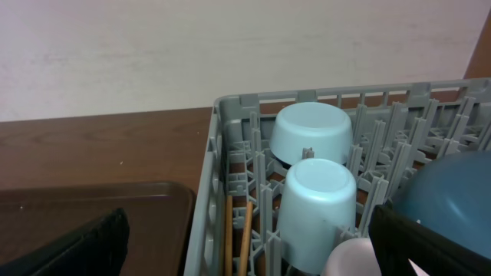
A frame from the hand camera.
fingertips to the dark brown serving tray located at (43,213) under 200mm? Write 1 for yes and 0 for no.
0

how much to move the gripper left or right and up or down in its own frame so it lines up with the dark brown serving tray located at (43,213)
left: 271mm, down: 162mm

